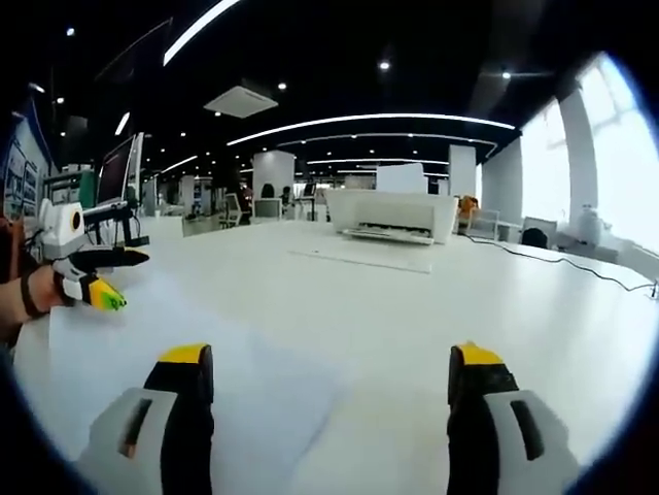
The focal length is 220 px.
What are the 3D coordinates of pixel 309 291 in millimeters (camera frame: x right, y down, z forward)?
(-26, 52, 273)

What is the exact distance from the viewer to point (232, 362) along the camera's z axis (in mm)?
135

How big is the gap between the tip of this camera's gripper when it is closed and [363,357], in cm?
3.8

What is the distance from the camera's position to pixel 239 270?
0.337 m

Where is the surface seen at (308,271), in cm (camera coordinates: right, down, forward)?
(-3.5, 3.4, 34.4)

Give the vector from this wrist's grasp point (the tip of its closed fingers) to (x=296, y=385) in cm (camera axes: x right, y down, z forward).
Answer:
(-3.4, 3.3, -0.6)

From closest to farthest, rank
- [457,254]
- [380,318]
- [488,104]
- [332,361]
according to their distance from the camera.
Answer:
1. [332,361]
2. [380,318]
3. [457,254]
4. [488,104]

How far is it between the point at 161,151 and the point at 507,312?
21.845 ft

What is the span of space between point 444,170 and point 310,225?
18.983 ft

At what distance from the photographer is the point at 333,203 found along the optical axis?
70.2cm

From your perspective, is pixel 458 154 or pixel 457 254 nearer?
pixel 457 254

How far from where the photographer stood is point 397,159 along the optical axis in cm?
532.7

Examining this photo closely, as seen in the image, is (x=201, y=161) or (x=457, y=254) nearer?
(x=457, y=254)

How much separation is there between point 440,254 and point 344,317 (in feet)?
1.203

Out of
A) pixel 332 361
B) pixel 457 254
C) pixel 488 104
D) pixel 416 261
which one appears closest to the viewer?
pixel 332 361

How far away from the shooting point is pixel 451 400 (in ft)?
0.211

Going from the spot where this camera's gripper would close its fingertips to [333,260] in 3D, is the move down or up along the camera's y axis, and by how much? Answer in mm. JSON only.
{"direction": "up", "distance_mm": 36}

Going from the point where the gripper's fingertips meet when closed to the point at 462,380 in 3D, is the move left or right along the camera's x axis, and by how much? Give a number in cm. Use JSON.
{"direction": "right", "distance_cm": 4.1}

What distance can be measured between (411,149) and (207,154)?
5528mm

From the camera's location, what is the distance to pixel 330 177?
547.2 cm

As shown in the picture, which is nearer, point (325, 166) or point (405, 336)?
point (405, 336)

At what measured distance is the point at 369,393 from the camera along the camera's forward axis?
11.5cm

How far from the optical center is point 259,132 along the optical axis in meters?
4.196

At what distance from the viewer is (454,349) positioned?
0.284 feet

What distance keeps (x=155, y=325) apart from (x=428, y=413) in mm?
245

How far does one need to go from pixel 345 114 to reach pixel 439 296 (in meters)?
4.343

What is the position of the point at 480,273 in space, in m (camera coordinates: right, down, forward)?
(0.281, 0.044, 0.334)
